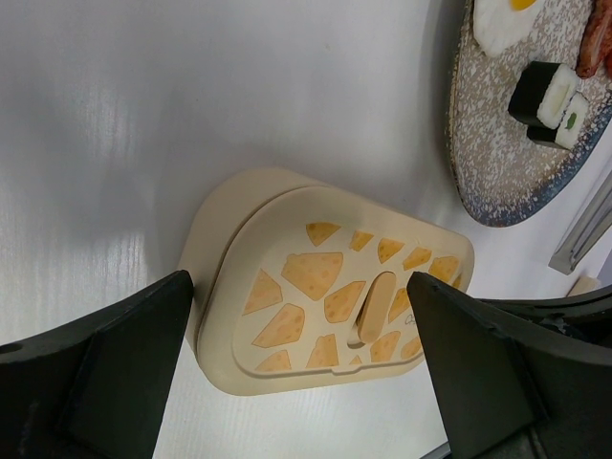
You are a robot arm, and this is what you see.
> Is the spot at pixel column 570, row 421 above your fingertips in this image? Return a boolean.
false
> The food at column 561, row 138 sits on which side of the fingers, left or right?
right
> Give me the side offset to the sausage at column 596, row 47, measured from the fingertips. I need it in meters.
right 0.234 meters
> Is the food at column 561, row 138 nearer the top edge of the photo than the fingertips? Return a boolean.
true
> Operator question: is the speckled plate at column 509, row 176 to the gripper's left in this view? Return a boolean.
false
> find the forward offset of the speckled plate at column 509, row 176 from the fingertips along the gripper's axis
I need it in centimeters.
approximately 16.2 centimeters
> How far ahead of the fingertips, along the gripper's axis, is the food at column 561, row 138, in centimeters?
approximately 16.9 centimeters
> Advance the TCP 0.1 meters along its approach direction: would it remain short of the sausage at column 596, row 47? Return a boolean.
true
